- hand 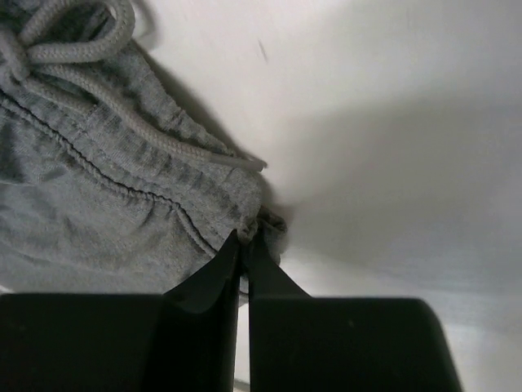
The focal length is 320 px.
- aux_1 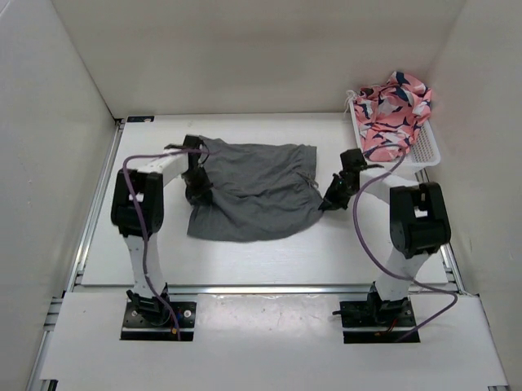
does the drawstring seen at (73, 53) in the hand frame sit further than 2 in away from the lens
Yes.
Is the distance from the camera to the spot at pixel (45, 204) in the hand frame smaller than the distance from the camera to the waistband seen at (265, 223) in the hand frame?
No.
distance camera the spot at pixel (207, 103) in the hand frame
4.6 in.
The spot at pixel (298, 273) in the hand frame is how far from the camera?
6.6 in.
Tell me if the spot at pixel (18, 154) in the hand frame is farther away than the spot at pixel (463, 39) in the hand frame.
Yes.
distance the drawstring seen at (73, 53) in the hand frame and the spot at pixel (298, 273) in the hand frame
5.4 in.
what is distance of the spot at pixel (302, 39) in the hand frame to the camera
3.5 in.
